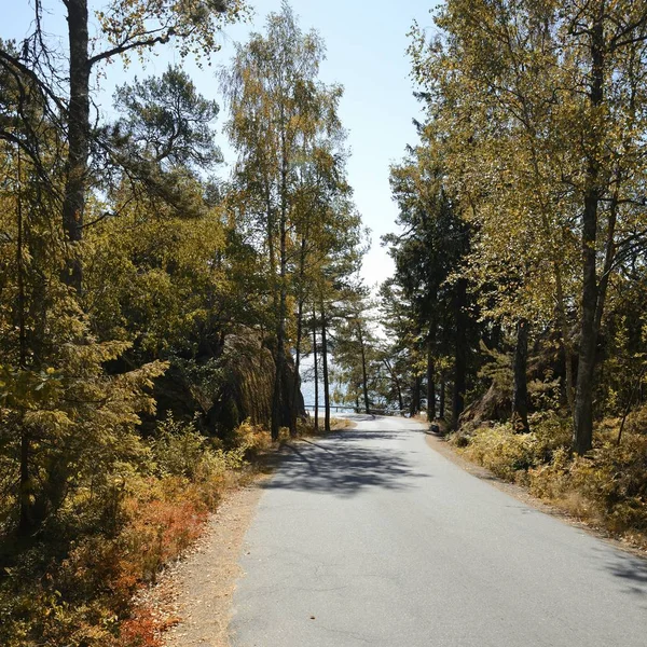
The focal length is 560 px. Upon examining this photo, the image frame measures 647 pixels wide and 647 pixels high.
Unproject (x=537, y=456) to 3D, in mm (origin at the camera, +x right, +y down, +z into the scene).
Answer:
(5218, 3247, 13547)

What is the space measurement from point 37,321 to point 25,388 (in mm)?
3236

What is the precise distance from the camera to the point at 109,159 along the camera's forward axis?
6.49 meters

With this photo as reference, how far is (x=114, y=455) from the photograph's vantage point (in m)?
6.62

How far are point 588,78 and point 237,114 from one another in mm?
14301

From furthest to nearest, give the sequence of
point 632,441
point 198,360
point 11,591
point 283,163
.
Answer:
point 283,163
point 198,360
point 632,441
point 11,591

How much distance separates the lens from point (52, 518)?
23.4 ft

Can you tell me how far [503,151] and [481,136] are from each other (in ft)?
4.12

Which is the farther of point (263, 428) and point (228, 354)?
point (263, 428)

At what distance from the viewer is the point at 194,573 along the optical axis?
6.79m

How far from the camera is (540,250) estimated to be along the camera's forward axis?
12055mm

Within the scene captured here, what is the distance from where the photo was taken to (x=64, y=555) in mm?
6469

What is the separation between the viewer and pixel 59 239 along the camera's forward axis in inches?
252

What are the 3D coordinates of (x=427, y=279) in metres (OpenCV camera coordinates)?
(4.95, -2.08, 26.44)

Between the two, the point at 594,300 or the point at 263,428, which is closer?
the point at 594,300

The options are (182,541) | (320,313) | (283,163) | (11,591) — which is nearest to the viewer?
(11,591)

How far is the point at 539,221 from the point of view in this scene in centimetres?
1260

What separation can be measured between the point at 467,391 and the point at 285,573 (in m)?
21.8

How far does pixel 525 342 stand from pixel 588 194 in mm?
7097

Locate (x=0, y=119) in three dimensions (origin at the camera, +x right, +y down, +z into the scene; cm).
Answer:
(-305, -193, 525)

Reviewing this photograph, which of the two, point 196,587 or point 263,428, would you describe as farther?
point 263,428

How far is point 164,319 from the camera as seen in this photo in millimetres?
13328

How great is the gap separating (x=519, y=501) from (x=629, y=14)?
9996 mm
